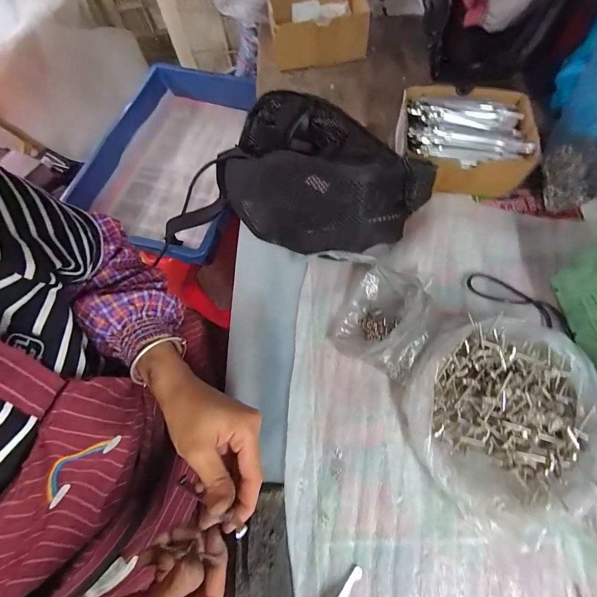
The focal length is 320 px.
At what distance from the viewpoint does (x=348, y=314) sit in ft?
1.219

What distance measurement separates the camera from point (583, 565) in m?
0.281

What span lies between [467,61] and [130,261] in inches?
22.57

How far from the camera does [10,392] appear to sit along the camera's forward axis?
0.672 feet

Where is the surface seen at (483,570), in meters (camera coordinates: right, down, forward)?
(0.167, 0.243, 0.289)

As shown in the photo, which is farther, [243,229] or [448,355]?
[243,229]

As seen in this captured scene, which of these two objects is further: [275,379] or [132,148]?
[132,148]

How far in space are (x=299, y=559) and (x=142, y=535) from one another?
0.640ft

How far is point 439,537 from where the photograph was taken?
300 millimetres

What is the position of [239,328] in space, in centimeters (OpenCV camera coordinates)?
(-7.0, 3.6, 39.1)

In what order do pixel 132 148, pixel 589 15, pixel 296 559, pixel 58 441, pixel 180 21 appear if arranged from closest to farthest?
1. pixel 58 441
2. pixel 296 559
3. pixel 589 15
4. pixel 132 148
5. pixel 180 21

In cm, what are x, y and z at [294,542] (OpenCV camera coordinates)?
(-0.3, 22.1, 29.9)

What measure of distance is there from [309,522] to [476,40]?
676mm

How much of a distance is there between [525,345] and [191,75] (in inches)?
30.91

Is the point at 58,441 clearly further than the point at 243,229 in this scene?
No

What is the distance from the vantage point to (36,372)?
8.53 inches

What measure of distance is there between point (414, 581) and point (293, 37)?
73.0 centimetres

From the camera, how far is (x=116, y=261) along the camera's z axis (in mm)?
341

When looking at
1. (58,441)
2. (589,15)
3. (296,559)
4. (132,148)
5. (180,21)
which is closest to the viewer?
(58,441)

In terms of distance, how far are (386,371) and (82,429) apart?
277 millimetres

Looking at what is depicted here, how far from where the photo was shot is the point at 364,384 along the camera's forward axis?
1.135 feet

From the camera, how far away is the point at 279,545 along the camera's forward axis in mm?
297

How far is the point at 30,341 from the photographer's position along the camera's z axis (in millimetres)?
224
